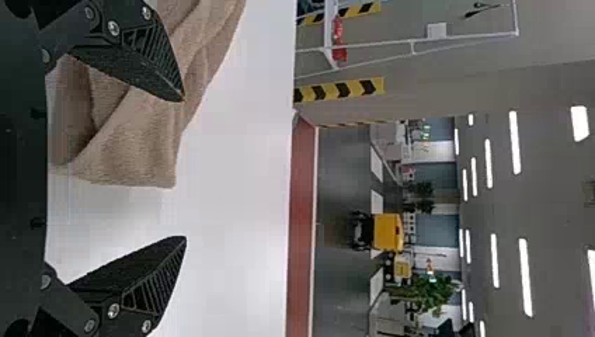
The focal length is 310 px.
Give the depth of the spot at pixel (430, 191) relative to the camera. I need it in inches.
544.7 inches
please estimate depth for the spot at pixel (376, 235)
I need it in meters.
4.607 meters
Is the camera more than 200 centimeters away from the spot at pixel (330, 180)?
yep
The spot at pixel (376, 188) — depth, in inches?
287.0 inches
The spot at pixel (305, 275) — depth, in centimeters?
286.4 centimeters
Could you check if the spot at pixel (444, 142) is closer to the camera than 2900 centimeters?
yep
